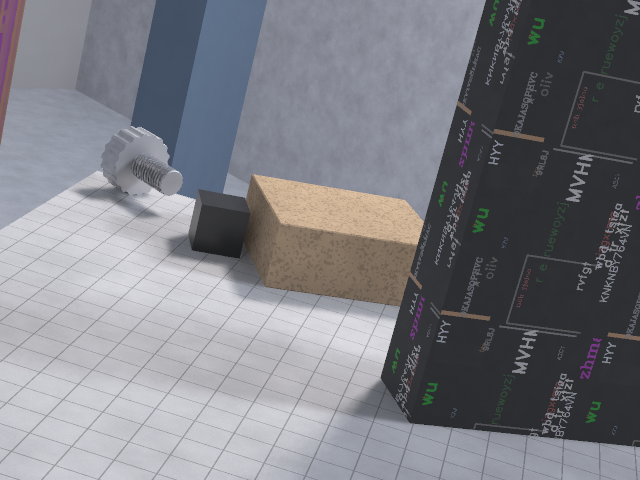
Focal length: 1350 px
Operator: Who's closer to the camera, the surface at column 584, row 434 or the block at column 218, row 224? Tell me briefly.
Robot: I'd say the surface at column 584, row 434.
Operator: Assess if the surface at column 233, row 447 is at a larger distance from the camera than the box at column 330, row 240. True or false?
Robot: False
Operator: Quick sanity check: the bolt at column 139, row 163 more than 81 inches out from the camera? True or false?
Robot: False
Operator: Farther one, the surface at column 264, row 170 or the surface at column 225, row 45? Tell me briefly.
Robot: The surface at column 264, row 170 sits farther back.
Operator: Tell me if the surface at column 35, row 249 is beyond 14 inches from the camera. True or false?
Robot: True
Operator: The surface at column 233, row 211 and the surface at column 145, row 372: which is further from the camera? Tell me briefly.
Robot: The surface at column 233, row 211 is deeper.
Operator: I need the actual distance from the bolt at column 139, row 163 to the box at column 330, row 240, not the on-screen one. I need it in inches. Tell me briefly.
Robot: Close to 7.0 inches.
